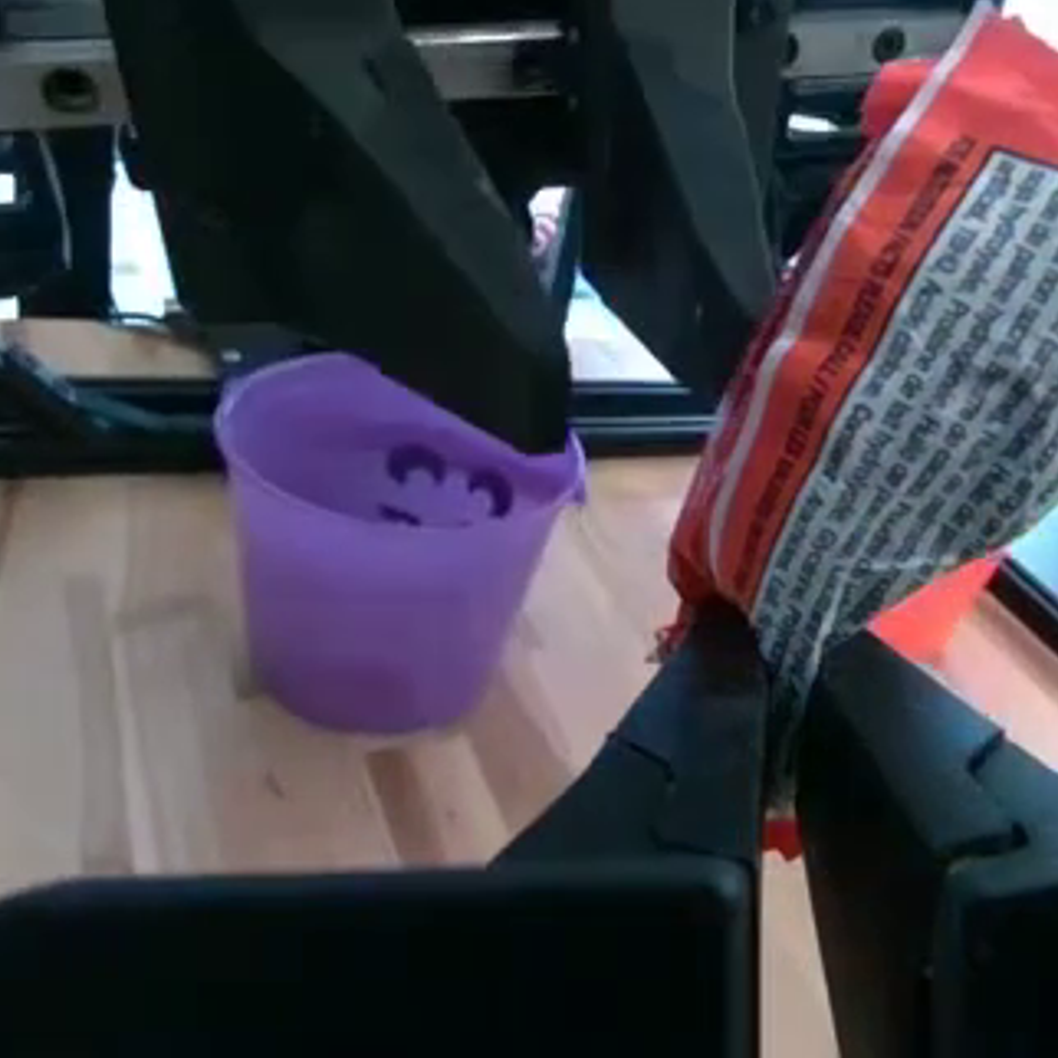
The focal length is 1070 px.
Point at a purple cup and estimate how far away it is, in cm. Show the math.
Pixel: (395, 547)
Endpoints: (234, 502), (520, 609)
Size in the image = √((520 - 234)² + (609 - 502)²) = 305 px
Real size ≈ 12.1 cm
Depth = focal length · real size / size in the image = 1070 · 12.1 / 305 = 42.4 cm
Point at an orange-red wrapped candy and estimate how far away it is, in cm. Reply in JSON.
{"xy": [1000, 320], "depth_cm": 8.4}
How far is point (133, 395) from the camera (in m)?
0.597
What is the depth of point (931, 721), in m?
0.078
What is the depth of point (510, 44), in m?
0.151
